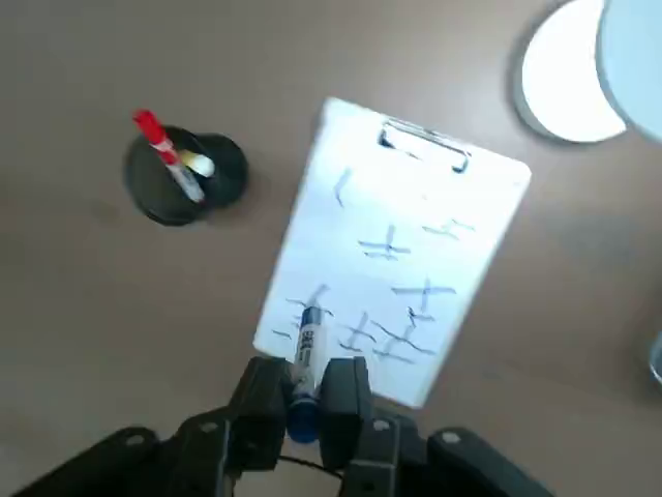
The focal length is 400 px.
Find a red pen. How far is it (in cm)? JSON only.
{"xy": [146, 119], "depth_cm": 32.1}
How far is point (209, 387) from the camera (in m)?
0.529
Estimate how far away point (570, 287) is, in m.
0.437
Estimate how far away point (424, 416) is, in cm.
50.0
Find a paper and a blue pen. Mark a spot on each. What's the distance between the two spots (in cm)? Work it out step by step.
Paper: at (394, 237), depth ≈ 44.6 cm
Blue pen: at (302, 413), depth ≈ 12.5 cm
Offset in the image plane ≈ 10.2 cm
Depth offset = 44.6 - 12.5 = 32.1 cm
Straight-line distance = sqrt(offset in the image plane^2 + depth offset^2) = sqrt(10.2^2 + 32.1^2) = 33.7 cm
